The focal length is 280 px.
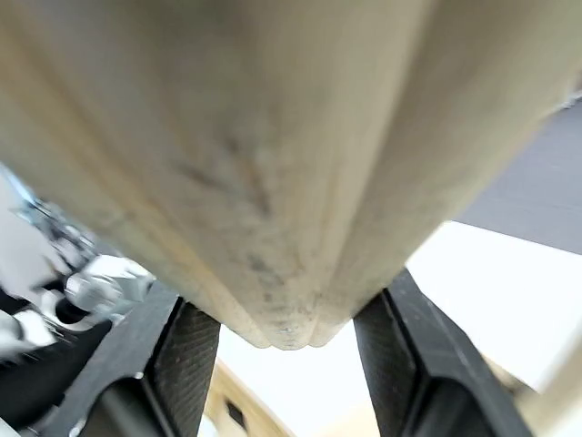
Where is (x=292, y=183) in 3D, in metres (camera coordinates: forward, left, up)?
(0.042, -0.001, 0.008)

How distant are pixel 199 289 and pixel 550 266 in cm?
50.9

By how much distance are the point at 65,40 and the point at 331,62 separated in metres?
0.03

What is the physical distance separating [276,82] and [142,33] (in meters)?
0.02

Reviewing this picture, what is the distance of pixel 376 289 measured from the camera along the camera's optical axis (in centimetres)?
6.6

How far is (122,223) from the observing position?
4.5 cm

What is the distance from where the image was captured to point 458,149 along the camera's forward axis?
3.8 centimetres

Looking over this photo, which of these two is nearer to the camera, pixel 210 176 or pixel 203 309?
pixel 210 176

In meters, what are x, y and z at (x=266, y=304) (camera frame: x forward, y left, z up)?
(0.066, 0.005, -0.017)

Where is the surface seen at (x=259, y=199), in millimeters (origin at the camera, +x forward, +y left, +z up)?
(43, 5, 6)

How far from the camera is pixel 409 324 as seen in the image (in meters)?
0.06

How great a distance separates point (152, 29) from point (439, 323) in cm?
6.9

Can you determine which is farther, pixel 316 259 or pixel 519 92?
pixel 316 259

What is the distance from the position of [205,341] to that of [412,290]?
54mm

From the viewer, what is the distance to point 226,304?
0.224 feet

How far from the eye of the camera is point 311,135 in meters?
0.04

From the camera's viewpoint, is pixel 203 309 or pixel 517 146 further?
pixel 203 309

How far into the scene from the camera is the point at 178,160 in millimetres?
39

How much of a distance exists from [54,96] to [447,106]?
0.05 metres

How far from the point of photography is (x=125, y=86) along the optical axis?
1.31 inches

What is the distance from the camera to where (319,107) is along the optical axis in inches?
1.37
